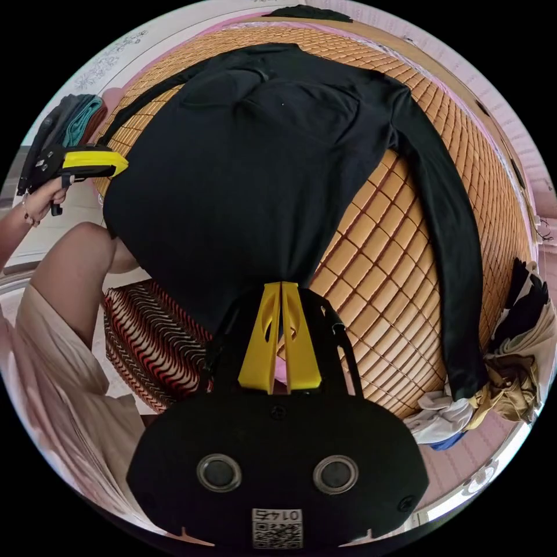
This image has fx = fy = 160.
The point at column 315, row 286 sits 176 mm from the camera.
